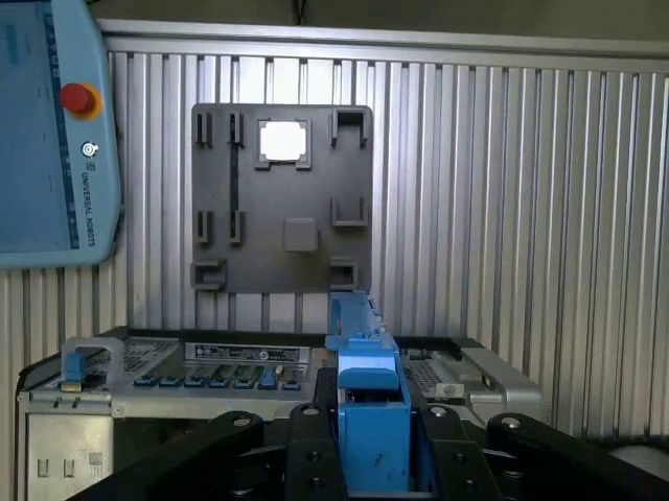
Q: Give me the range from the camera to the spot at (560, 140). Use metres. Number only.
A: 0.488
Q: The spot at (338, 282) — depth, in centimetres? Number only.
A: 45.5
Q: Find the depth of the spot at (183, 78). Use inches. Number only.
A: 18.5
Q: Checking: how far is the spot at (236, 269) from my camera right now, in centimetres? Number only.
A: 47.5
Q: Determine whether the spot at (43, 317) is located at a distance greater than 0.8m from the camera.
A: No
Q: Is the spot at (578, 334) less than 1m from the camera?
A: Yes
